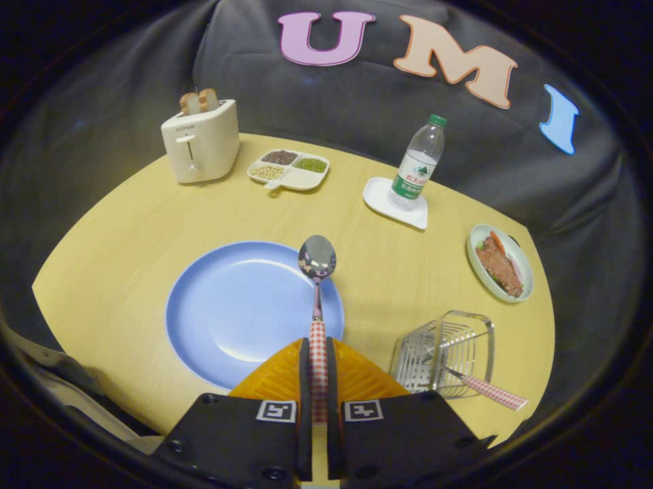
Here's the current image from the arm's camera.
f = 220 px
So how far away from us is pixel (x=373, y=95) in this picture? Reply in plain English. Maybe 46.0 centimeters.
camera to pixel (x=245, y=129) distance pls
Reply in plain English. It's about 65.7 centimeters away.
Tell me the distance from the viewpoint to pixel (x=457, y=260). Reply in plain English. Around 35.7 centimeters.
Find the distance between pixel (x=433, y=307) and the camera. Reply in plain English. Looks like 28.7 centimeters.
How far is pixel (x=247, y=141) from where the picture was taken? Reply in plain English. Estimated at 55.0 centimeters.
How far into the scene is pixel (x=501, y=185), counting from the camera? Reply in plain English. Approximately 50.0 centimeters.
